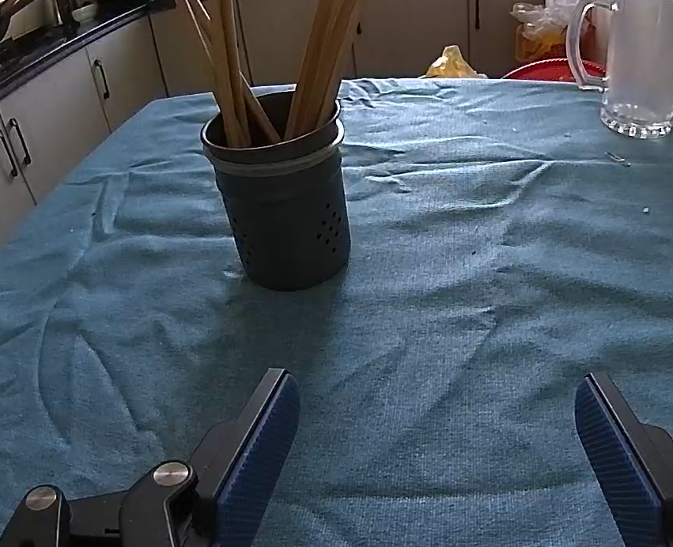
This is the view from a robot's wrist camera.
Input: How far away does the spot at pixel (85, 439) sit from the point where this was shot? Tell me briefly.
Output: Close to 23.8 cm.
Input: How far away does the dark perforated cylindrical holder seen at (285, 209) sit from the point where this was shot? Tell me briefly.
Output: Close to 26.6 cm.
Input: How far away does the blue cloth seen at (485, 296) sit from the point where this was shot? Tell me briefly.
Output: Close to 27.6 cm.
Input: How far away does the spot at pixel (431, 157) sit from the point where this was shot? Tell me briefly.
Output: Close to 40.4 cm.
